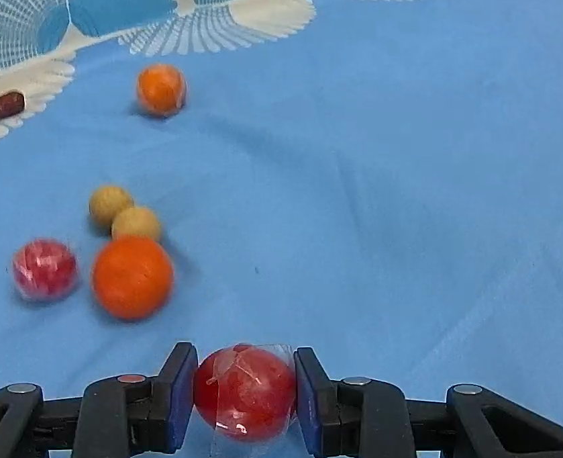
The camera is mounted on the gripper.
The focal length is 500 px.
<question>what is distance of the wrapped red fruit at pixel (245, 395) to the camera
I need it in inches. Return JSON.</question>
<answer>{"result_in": 4.8}</answer>
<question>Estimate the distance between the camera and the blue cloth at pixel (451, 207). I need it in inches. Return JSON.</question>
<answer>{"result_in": 10.3}</answer>
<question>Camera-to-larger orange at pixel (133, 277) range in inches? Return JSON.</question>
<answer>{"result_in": 8.0}</answer>
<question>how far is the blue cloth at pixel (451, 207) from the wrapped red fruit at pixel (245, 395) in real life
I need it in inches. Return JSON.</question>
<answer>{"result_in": 7.1}</answer>
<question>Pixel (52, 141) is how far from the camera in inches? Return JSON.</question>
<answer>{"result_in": 13.2}</answer>
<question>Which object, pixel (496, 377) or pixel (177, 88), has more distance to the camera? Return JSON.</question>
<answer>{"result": "pixel (177, 88)"}</answer>
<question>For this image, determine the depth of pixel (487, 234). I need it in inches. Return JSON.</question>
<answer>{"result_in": 9.6}</answer>
